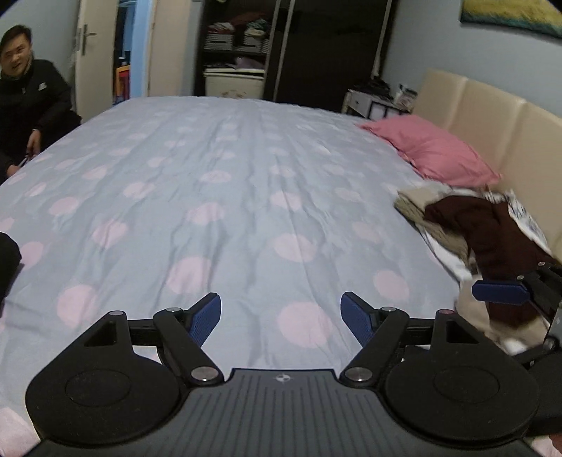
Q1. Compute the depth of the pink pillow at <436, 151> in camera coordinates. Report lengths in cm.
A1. Around 90.0 centimeters

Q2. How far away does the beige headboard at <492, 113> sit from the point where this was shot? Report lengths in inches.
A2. Around 35.5 inches

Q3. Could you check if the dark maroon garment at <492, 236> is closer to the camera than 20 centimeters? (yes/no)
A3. No

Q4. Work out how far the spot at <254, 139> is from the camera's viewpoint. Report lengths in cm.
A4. Around 81.3 centimeters

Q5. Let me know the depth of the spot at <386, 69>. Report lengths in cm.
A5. Around 188.6 centimeters

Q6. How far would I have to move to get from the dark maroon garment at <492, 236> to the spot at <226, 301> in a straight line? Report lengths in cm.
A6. Around 47.6 centimeters

